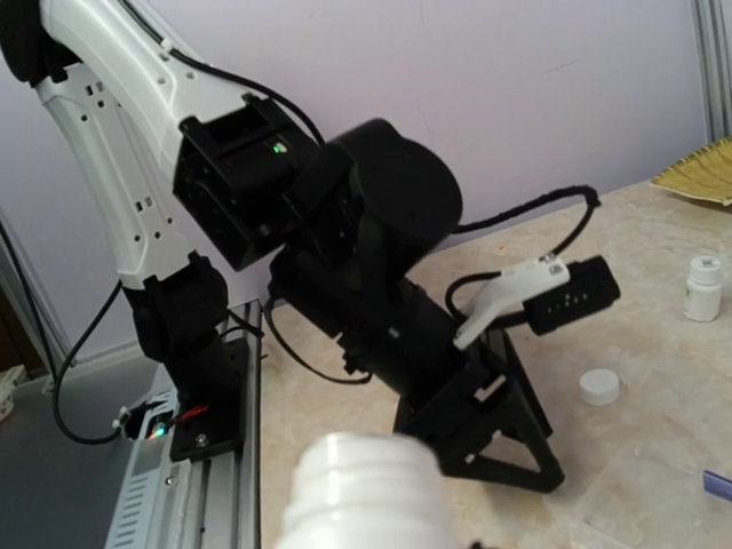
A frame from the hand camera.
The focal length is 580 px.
<question>What's farther from the viewpoint: the surface at column 503, row 311 or the surface at column 73, row 412? Tell me briefly.</question>
<answer>The surface at column 73, row 412 is deeper.</answer>
<question>How far does the surface at column 50, row 18 lie from the point of view of this shot? No need to be exact. Tell me briefly.</question>
<answer>14 inches from the camera.</answer>
<question>From this vantage point, how far off is the surface at column 203, row 152? No need to be exact. Tell me briefly.</question>
<answer>The surface at column 203, row 152 sits about 12 inches away.</answer>
<question>Tell me how far into the scene the surface at column 508, row 419 sits, measured from the camera. No need to be exact. Tell me briefly.</question>
<answer>Close to 12 inches.</answer>
<question>Would the surface at column 569, row 459 be more than 9 inches from the camera in this shot? Reply YES or NO.</question>
<answer>YES.</answer>
